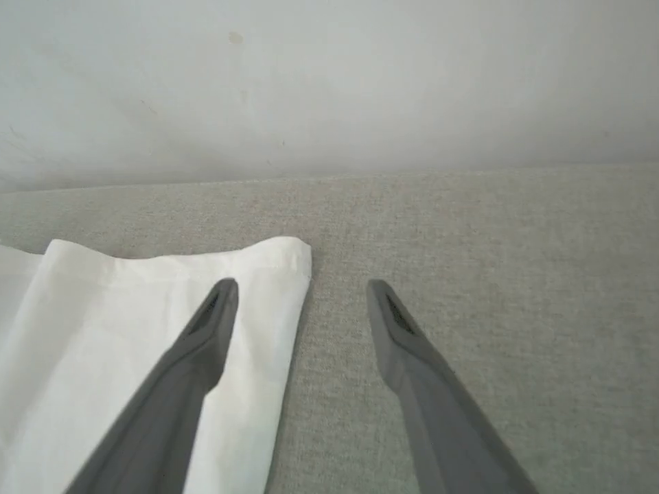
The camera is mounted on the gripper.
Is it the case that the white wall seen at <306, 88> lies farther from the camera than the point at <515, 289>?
Yes.
